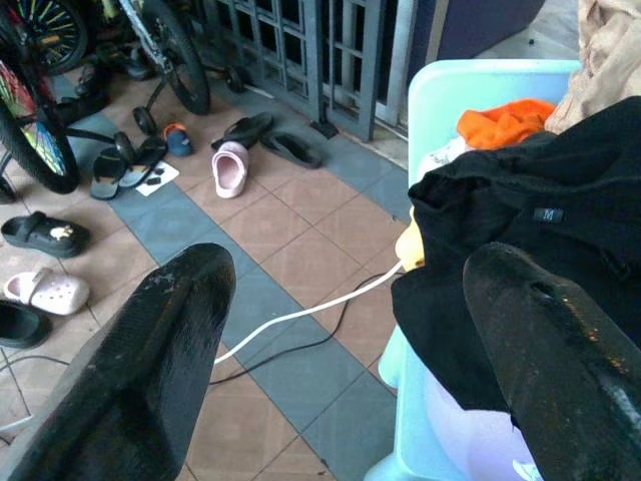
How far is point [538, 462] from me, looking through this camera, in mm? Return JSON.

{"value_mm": 74}

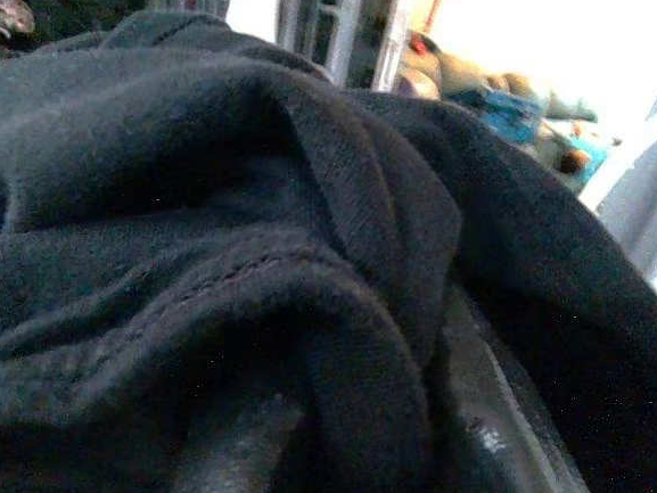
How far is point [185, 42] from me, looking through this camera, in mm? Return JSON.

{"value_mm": 90}

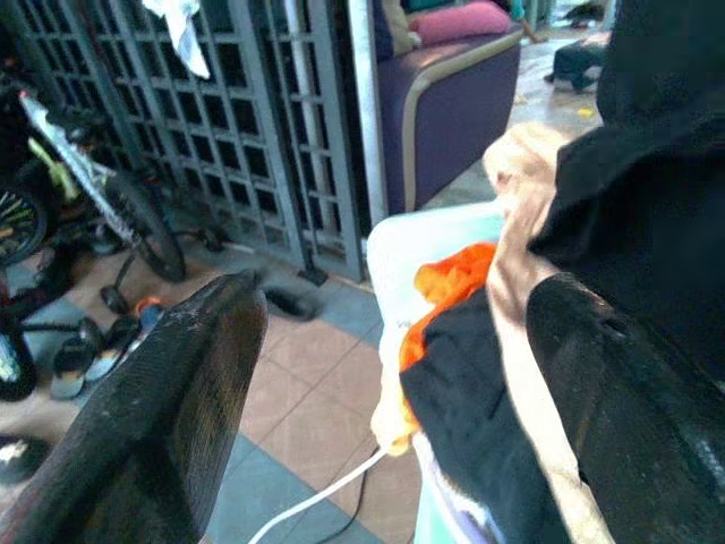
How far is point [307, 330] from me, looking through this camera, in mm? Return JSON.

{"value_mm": 1117}

